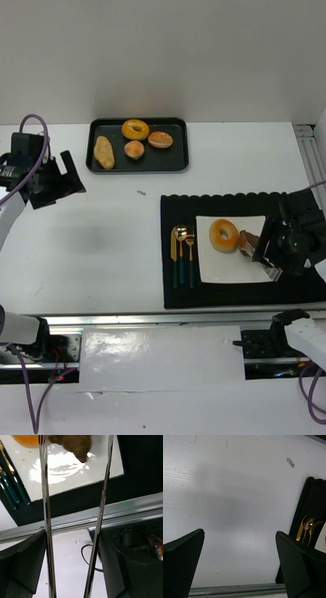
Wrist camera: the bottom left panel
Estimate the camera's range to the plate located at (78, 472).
263 mm.
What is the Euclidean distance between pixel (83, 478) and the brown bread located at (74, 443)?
67 mm.
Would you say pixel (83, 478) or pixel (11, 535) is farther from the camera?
Pixel (11, 535).
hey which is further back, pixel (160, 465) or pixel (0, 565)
Pixel (160, 465).
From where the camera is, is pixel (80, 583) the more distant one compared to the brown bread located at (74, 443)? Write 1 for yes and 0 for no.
1
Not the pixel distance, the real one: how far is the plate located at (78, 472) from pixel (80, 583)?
392 mm.
